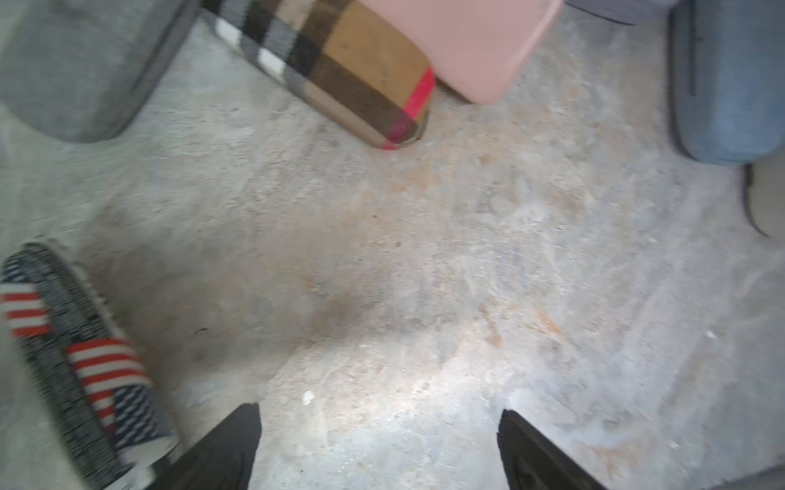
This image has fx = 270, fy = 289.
Is the pink case at (478, 38) positioned less than 30 centimetres from the arm's fingertips? Return a boolean. -> True
What's the distance from the claw tips to the plaid case at (325, 46)? Don't use digits. -> Nineteen centimetres
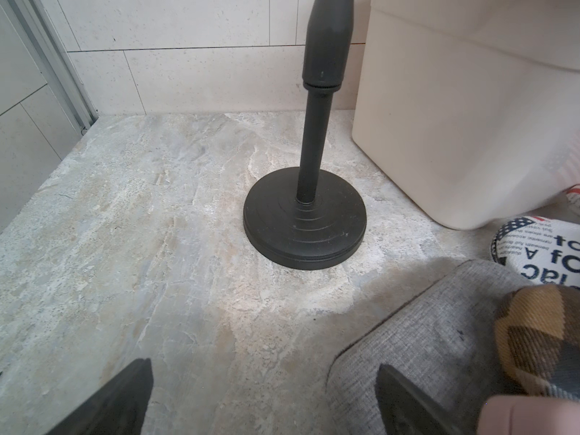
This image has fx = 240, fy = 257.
Is the plaid case at (542, 343) positioned less than 6 centimetres from the arm's fingertips? Return a boolean. -> False
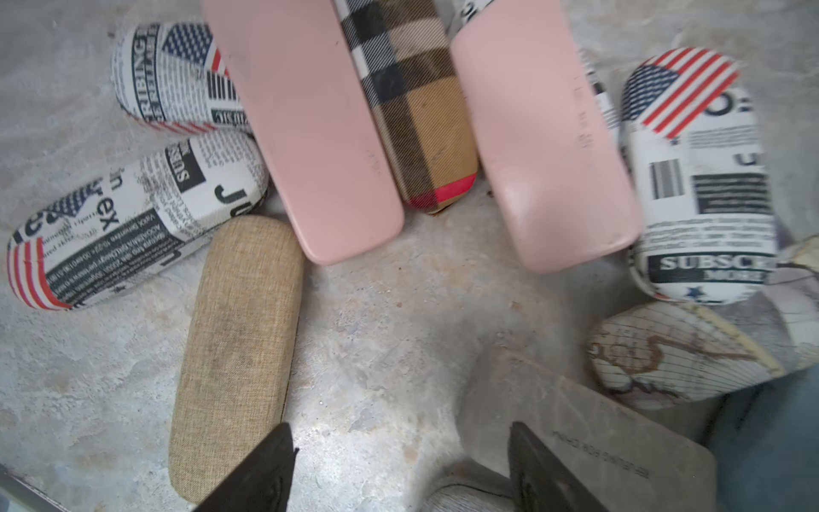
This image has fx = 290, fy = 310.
Is the flag motif at (675, 84) positioned less than 10 centimetres from the arm's fingertips? Return a boolean. -> False
